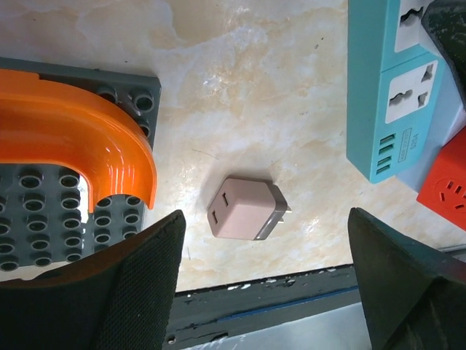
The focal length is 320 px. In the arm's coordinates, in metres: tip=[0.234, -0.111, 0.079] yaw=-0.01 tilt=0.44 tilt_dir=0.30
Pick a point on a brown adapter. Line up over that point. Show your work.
Brown adapter: pixel (247, 208)
Spot straight below the gripper: (222, 137)
Gap right in the picture ≈ 0.005 m
Gap up in the picture ≈ -0.044 m
Picture right, in the arm's axes = (cos(yaw), sin(yaw)) = (cos(-0.01), sin(-0.01)) = (1.000, -0.010)
Picture up, in the arm's axes = (-sin(yaw), cos(yaw)) = (0.010, 1.000)
Move = gap right × picture right + gap up × picture up = 0.005 × (1.000, -0.010) + (-0.044) × (0.010, 1.000) = (0.005, -0.044) m
Target = tip + move = (0.234, -0.111) + (0.005, -0.044) = (0.239, -0.155) m
Distance to move = √(0.005² + (-0.044)²) = 0.044 m
Lined up before moving (within 0.02 m)? 0.044 ≥ 0.02, so no
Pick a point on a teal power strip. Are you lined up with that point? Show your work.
Teal power strip: pixel (393, 78)
Spot straight below the gripper: (222, 137)
Gap right in the picture ≈ 0.093 m
Gap up in the picture ≈ 0.037 m
Picture right, in the arm's axes = (cos(yaw), sin(yaw)) = (cos(-0.01), sin(-0.01)) = (1.000, -0.010)
Picture up, in the arm's axes = (-sin(yaw), cos(yaw)) = (0.010, 1.000)
Move = gap right × picture right + gap up × picture up = 0.093 × (1.000, -0.010) + 0.037 × (0.010, 1.000) = (0.093, 0.036) m
Target = tip + move = (0.234, -0.111) + (0.093, 0.036) = (0.327, -0.075) m
Distance to move = √(0.093² + 0.036²) = 0.100 m
Lined up (within 0.02 m)? 0.100 ≥ 0.02, so no
